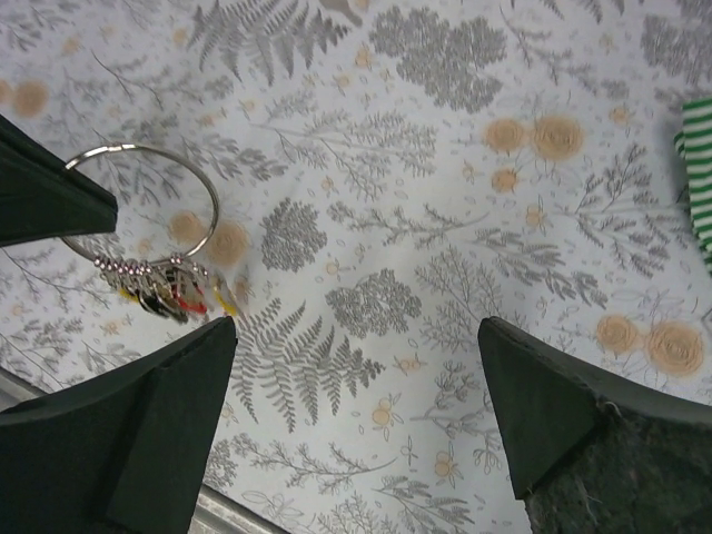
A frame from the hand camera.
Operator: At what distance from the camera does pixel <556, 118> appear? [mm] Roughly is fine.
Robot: 353 mm.
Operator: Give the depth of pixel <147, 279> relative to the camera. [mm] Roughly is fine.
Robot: 276 mm.
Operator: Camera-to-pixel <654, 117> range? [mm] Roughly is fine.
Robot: 343 mm.
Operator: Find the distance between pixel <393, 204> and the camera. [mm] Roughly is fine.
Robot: 359 mm.
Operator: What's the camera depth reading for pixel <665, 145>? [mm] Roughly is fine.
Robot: 338 mm.
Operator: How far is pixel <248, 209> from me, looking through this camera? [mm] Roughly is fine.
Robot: 375 mm.
